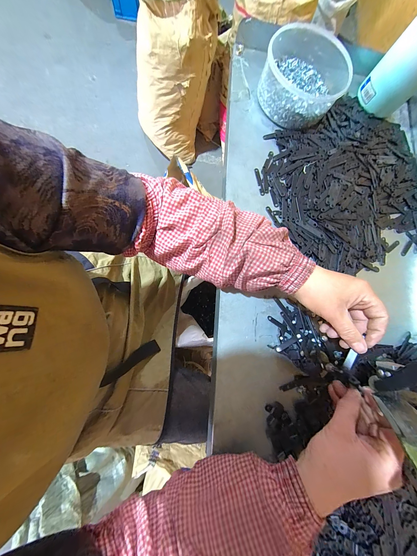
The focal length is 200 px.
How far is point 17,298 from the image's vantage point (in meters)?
0.174

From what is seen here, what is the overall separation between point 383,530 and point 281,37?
2.493ft

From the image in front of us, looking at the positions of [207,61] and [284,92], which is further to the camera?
[207,61]

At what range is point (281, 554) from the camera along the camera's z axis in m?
0.190

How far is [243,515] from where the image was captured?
213 mm

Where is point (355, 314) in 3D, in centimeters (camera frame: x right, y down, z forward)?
(19.4, 4.8, 27.0)

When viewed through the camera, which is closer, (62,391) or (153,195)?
(62,391)

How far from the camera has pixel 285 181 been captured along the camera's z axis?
1.206 ft

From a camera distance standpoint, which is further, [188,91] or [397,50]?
[188,91]

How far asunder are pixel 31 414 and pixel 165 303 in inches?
15.23

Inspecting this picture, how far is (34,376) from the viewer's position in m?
0.192

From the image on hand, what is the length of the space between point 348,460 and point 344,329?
0.432 feet

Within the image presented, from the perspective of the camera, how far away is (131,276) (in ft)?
1.630

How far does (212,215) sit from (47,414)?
0.270 meters

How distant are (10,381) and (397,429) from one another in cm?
33.9

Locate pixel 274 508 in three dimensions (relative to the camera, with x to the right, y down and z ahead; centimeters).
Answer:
(6.6, 23.0, 20.4)

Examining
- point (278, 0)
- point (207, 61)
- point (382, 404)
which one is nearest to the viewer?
point (382, 404)

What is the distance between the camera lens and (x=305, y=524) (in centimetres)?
19.8

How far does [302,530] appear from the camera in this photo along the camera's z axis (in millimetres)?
198

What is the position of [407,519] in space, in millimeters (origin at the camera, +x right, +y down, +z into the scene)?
(272, 331, 280)

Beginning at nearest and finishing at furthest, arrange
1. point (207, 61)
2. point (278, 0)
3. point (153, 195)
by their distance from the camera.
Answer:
point (153, 195), point (278, 0), point (207, 61)

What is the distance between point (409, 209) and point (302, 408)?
420mm

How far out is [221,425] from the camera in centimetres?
29.1
